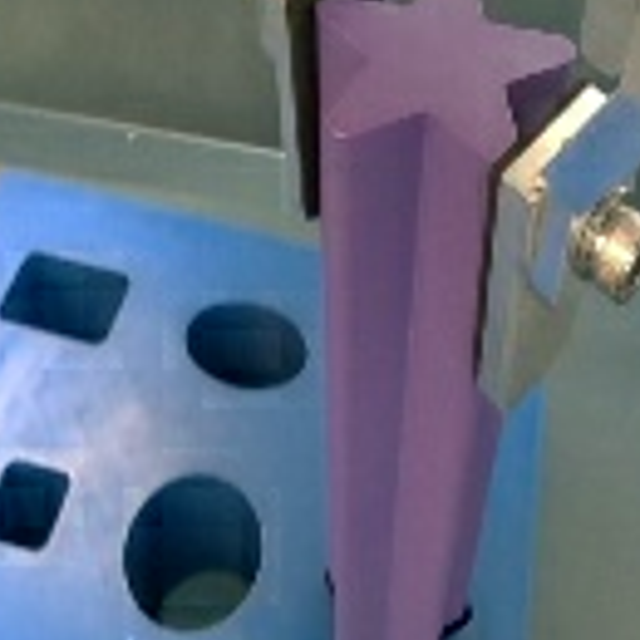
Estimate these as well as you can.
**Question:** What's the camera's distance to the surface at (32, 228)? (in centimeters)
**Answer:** 31.6 cm

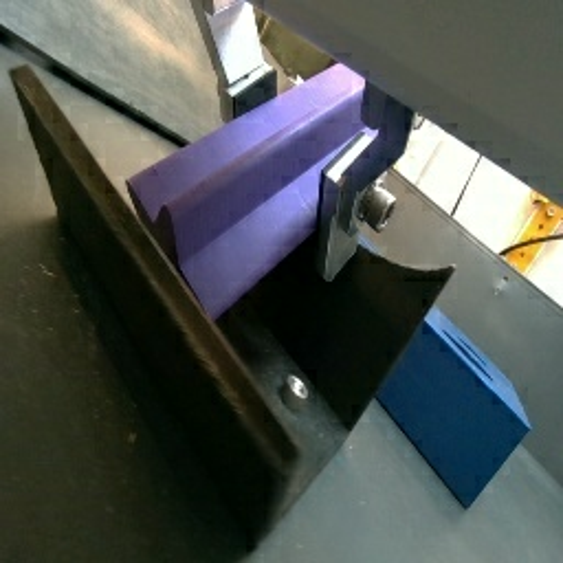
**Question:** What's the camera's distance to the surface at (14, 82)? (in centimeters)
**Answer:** 10.2 cm

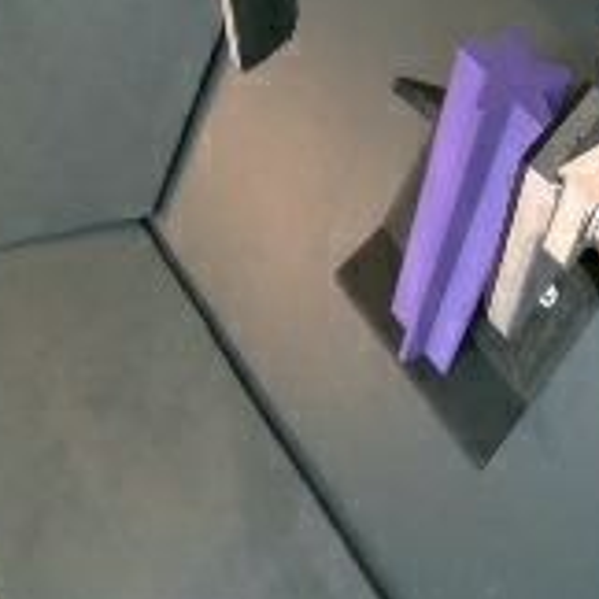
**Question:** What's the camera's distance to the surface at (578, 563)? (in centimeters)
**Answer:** 31.8 cm

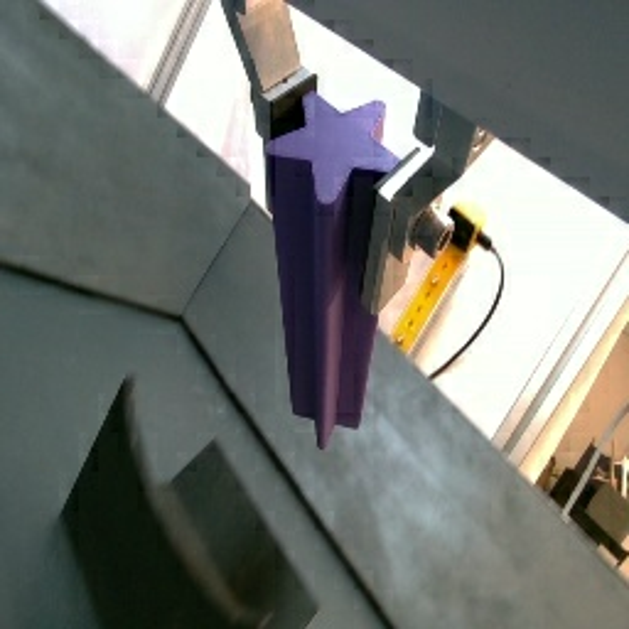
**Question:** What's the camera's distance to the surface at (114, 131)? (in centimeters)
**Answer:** 43.5 cm

